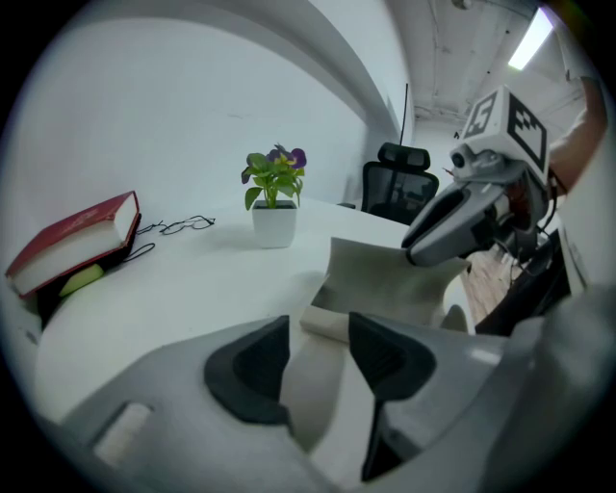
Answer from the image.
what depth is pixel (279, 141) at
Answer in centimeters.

45.4 centimeters.

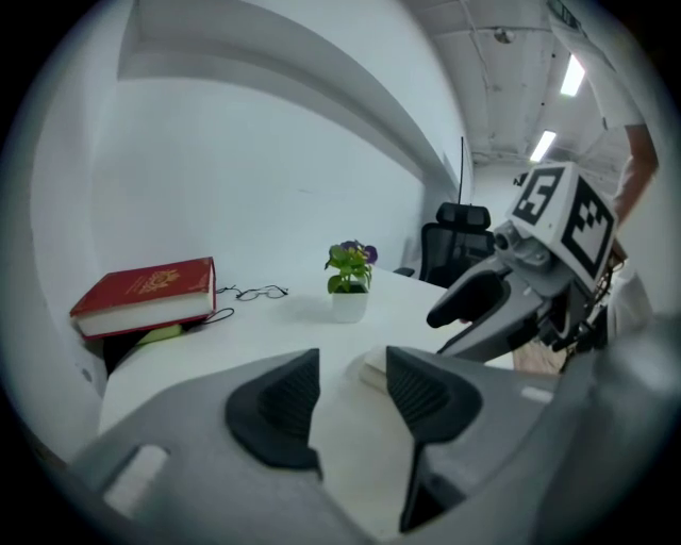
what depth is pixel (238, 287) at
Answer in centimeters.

39.7 centimeters.

